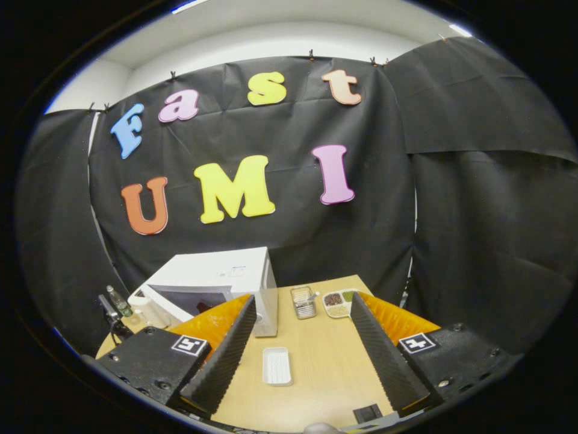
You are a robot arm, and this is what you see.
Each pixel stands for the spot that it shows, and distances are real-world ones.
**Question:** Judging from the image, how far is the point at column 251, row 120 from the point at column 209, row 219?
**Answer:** About 577 mm

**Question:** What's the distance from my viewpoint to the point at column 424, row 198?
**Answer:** About 790 mm

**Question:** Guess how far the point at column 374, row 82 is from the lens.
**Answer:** About 742 mm

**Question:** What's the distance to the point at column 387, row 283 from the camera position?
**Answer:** About 974 mm

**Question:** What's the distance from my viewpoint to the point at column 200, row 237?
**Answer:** About 879 mm

